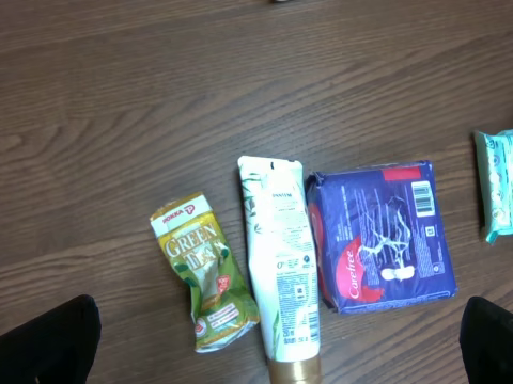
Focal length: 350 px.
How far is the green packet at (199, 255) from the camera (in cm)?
29.9
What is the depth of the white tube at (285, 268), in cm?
32.3
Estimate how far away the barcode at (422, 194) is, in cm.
32.9
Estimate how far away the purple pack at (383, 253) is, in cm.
31.3
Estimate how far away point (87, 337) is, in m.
0.085
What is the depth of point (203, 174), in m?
0.356
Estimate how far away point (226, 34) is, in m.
0.381
